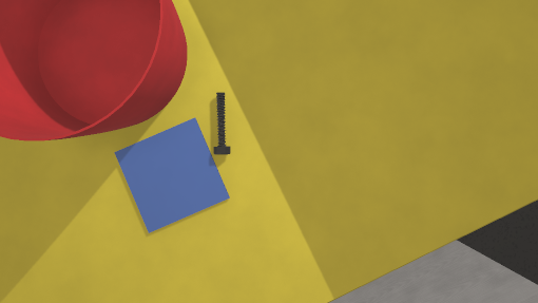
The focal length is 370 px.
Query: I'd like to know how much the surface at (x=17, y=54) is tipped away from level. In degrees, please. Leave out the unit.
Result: 84
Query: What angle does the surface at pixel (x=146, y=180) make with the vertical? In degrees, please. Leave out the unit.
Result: 90
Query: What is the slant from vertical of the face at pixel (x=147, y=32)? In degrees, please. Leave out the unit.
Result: 90
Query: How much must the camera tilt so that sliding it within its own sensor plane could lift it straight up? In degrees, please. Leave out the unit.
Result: 88
